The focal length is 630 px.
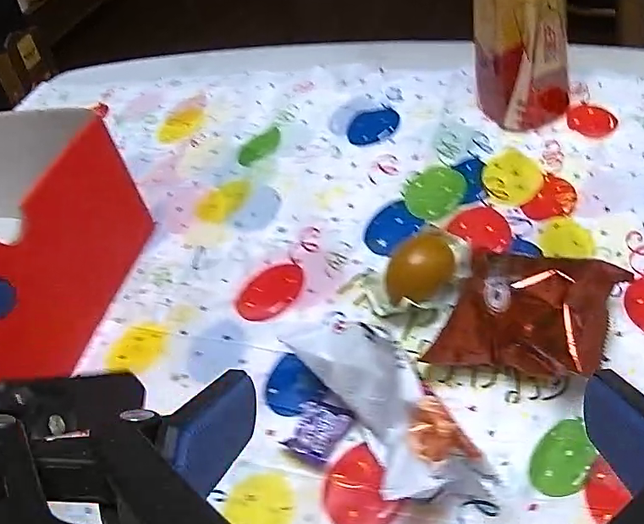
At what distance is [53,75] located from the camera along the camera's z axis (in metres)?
2.373

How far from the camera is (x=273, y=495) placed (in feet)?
1.011

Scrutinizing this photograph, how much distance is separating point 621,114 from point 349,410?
0.313 meters

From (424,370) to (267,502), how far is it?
0.362 feet

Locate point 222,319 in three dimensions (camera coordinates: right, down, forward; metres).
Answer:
(-0.063, 0.036, 0.398)

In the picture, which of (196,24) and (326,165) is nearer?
(326,165)

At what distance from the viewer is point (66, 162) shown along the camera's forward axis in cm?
38.2

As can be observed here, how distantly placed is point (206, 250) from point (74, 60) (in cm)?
257.8

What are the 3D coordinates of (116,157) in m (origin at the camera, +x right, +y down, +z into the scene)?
(-0.145, -0.071, 0.424)

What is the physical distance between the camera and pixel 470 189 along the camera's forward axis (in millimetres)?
426

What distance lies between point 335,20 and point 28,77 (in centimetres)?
123.4

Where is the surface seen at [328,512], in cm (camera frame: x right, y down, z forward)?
(0.0, 12.3, 29.6)

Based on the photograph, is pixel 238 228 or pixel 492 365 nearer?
pixel 492 365

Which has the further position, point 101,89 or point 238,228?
point 101,89

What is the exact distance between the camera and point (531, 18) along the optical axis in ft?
1.288

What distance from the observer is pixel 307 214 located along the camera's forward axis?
44.8cm

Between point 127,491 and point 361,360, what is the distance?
0.233 metres

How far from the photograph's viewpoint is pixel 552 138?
0.447 metres

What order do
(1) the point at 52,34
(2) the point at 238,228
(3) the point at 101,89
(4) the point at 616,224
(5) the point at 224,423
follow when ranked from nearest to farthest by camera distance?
(5) the point at 224,423
(4) the point at 616,224
(2) the point at 238,228
(3) the point at 101,89
(1) the point at 52,34

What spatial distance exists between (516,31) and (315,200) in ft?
0.611

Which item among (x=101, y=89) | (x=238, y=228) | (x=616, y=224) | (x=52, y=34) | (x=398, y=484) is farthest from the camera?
(x=52, y=34)

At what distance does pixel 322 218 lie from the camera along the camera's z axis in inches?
17.37

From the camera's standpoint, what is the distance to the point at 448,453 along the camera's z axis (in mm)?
257
